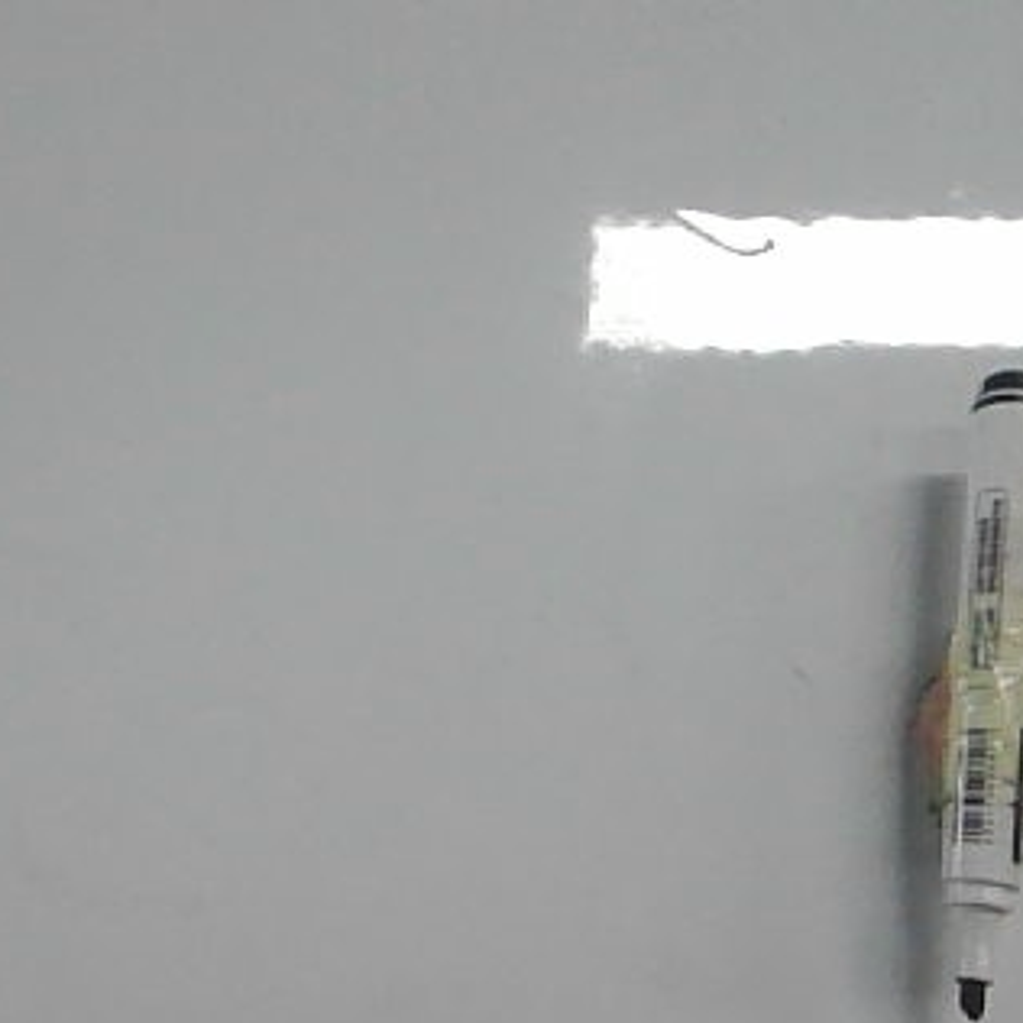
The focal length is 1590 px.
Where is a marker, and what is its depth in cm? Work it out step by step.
Location: (1001, 746)
Edges: (995, 374), (1003, 921)
Apparent size = √((1003 - 995)² + (921 - 374)²) = 547 px
Real size ≈ 11.5 cm
Distance from the camera = focal length · real size / apparent size = 1590 · 11.5 / 547 = 33.4 cm
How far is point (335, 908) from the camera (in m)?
0.33
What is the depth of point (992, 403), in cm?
33.7
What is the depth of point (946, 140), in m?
0.38
